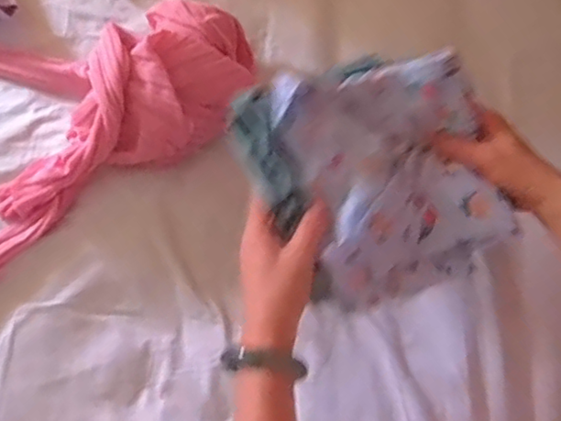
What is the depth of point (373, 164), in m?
0.476
